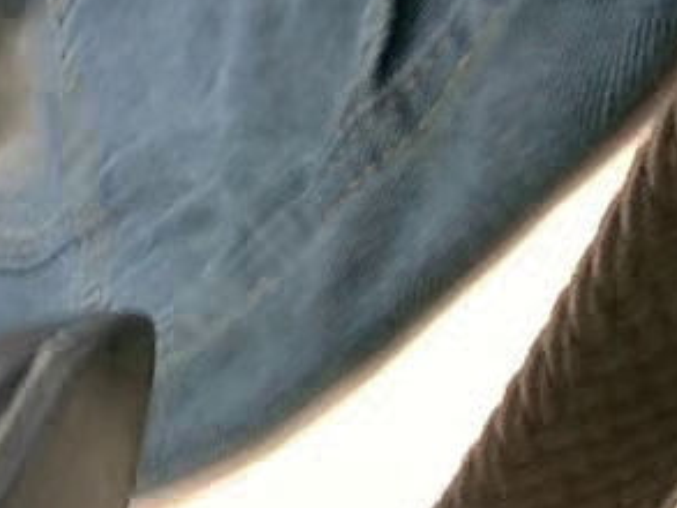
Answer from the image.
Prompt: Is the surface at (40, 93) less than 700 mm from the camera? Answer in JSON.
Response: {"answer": true}

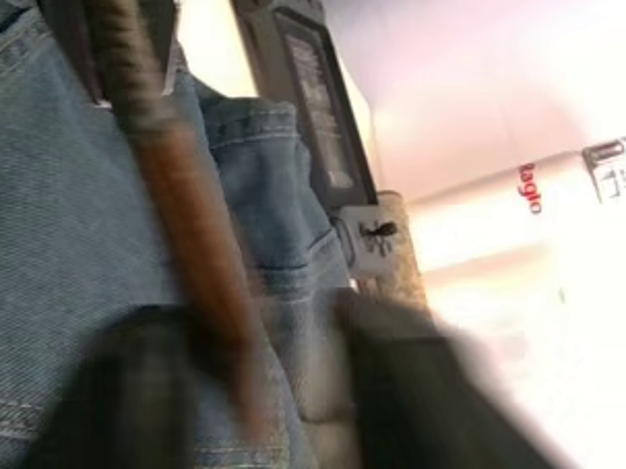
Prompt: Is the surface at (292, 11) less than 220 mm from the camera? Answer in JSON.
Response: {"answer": false}

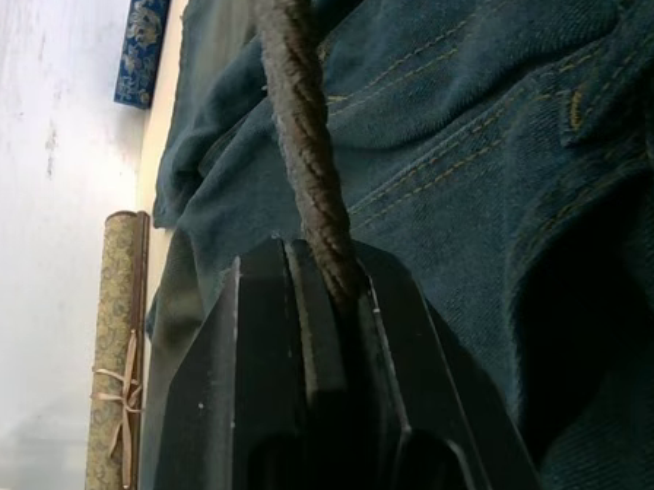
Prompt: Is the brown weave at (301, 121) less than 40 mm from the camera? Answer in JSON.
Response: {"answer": false}

